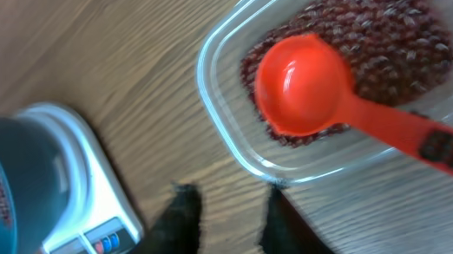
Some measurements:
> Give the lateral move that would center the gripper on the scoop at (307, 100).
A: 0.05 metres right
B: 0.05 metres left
A
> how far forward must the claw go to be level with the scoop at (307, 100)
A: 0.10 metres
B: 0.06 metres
A
